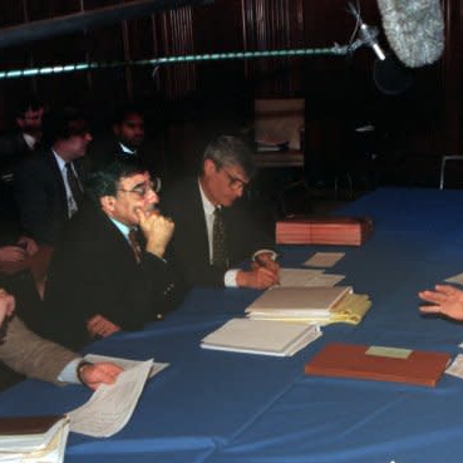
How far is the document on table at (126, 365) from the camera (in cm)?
252.1
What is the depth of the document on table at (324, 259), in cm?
387.7
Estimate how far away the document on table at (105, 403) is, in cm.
219.1
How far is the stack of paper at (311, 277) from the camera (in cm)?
351.4
